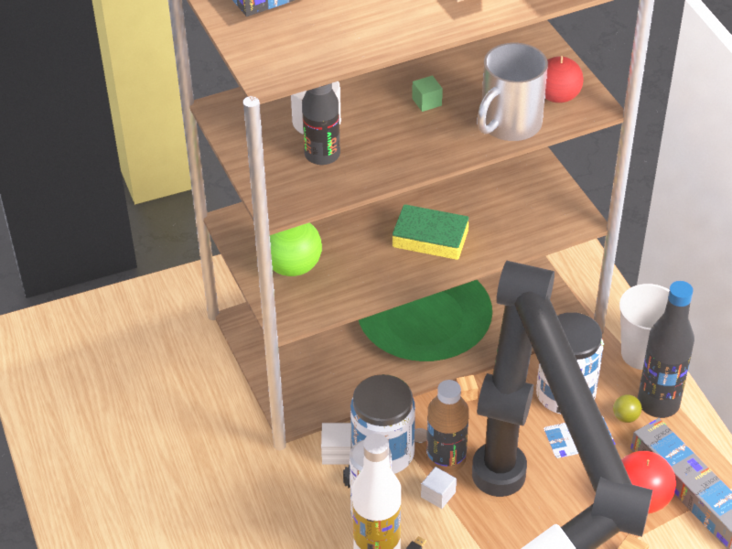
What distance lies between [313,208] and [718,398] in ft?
3.55

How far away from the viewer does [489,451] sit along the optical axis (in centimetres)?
204.3

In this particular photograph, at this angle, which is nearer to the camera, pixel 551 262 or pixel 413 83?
pixel 413 83

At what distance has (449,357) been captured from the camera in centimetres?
221.6

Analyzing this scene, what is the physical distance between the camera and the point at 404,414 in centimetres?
203.1

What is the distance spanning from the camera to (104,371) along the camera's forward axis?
88.21 inches

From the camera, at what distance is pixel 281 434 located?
6.939ft

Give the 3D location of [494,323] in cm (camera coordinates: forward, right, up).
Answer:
(228.4, 18.7, -7.1)

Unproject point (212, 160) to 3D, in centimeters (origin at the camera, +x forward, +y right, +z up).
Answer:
(366.0, -35.8, 26.6)

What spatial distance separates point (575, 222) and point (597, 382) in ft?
0.73

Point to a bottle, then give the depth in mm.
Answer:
(321, 125), 1879 mm

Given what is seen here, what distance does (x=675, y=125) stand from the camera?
255.0 centimetres

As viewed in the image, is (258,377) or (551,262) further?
(551,262)

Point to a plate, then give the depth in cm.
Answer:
(433,324), 227.9 cm

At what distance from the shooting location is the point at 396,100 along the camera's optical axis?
6.586ft

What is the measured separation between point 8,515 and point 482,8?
5.323 feet

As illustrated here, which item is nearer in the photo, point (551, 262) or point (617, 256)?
point (551, 262)

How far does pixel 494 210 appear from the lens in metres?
2.16

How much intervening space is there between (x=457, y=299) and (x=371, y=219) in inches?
9.27
